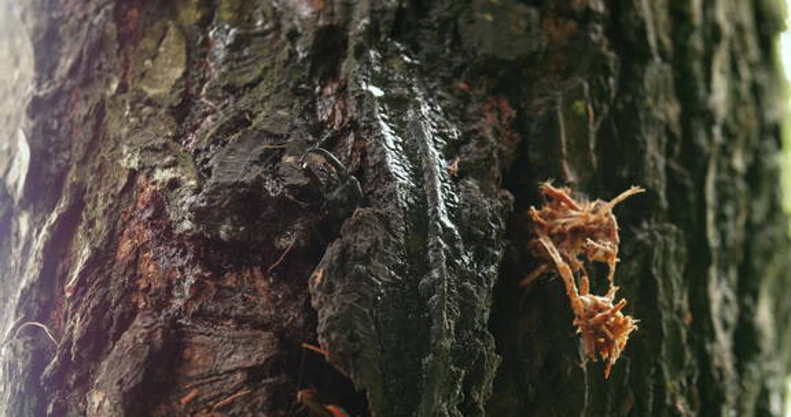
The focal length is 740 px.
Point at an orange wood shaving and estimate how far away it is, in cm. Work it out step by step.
Location: (569, 258)
Opposite edges: (560, 188), (609, 375)
Size in the image = sqrt((609 - 560)**2 + (375 - 188)**2) = 193 px
Physical size ~ 6.2 cm
Depth = focal length * physical size / size in the image = 740 * 6.2 / 193 = 23.8 cm
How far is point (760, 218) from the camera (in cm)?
27.7
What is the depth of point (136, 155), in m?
0.25
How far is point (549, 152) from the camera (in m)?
0.24
